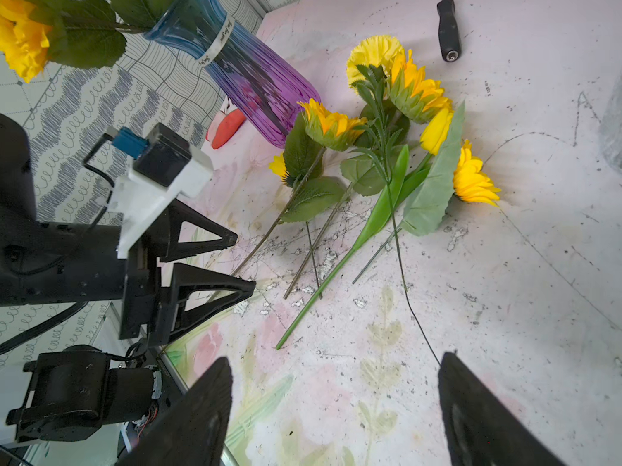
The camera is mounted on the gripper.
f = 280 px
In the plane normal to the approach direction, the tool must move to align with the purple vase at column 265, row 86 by 89 mm to the left and 64 mm up.
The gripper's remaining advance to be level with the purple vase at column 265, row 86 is 328 mm.
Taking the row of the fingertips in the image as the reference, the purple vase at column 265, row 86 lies above it.
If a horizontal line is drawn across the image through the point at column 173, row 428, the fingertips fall above it.
